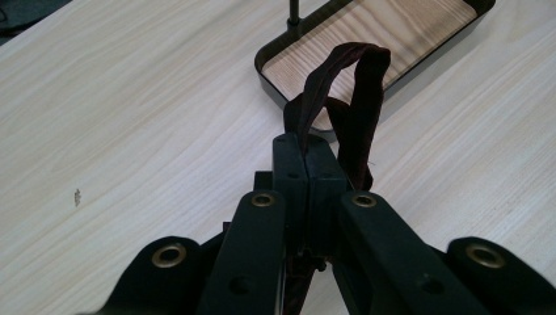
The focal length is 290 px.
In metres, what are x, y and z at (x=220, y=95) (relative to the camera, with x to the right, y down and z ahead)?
(-0.054, -0.059, 0.270)

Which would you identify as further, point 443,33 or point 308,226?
point 443,33

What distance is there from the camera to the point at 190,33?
297 mm

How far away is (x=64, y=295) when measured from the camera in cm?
22.5

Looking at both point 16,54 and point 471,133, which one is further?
point 16,54

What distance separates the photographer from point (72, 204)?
0.250 meters

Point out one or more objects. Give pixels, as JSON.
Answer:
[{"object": "strap", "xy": [357, 92]}]

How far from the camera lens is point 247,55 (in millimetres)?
281

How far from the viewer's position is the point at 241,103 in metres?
0.265

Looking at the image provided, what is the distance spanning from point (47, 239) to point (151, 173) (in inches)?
4.03

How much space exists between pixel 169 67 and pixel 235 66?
2.67 inches

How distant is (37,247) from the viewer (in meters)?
0.240

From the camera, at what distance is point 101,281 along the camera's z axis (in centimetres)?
22.6

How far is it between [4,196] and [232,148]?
0.707 ft

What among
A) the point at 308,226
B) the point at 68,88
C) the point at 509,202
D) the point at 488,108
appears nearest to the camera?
the point at 308,226

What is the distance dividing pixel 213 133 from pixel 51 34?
0.769 ft

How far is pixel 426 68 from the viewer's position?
256 millimetres

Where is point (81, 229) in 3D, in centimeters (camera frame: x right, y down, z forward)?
(-16.8, 6.1, 24.2)
